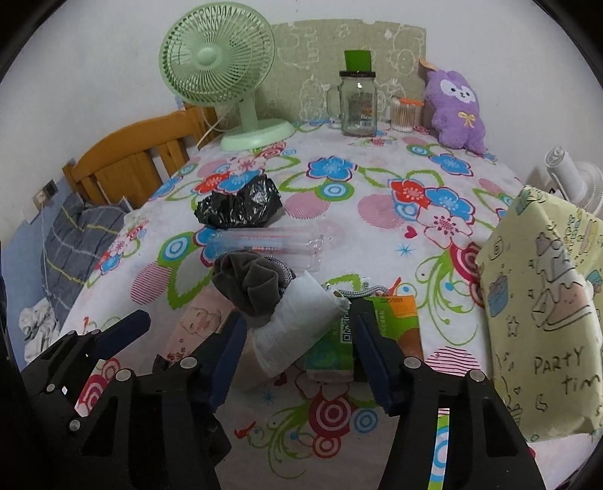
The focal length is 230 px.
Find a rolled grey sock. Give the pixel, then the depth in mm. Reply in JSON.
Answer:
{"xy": [252, 283], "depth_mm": 138}

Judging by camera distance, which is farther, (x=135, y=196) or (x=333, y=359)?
(x=135, y=196)

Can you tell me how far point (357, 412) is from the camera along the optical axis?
0.120 meters

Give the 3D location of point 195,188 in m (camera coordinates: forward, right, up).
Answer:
(0.344, -0.172, 0.116)

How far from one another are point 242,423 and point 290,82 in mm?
641

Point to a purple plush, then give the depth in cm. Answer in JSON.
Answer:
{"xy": [457, 109], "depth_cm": 32.2}

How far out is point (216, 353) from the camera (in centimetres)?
8.2

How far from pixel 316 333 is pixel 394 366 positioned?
2.14 inches

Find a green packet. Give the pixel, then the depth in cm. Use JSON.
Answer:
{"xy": [392, 323], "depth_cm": 13.4}

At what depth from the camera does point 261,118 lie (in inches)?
21.17

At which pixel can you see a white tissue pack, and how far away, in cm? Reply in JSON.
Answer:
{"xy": [297, 323], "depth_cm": 12.4}

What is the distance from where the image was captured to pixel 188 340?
0.511ft

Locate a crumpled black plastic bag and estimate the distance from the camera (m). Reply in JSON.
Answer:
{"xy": [241, 203], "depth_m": 0.236}

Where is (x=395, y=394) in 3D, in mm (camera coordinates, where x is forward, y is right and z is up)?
(64, 32, -46)

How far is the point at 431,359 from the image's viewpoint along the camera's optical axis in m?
0.134

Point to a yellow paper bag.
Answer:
[543, 308]

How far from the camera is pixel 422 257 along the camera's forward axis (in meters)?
0.196

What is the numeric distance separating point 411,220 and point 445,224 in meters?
0.041

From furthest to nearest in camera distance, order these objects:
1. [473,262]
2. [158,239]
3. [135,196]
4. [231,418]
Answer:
[135,196]
[158,239]
[473,262]
[231,418]

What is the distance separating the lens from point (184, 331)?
0.162m

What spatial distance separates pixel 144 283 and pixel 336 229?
8.55 inches

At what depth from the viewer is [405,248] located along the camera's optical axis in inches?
8.09

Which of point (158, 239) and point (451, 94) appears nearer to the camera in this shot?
point (158, 239)
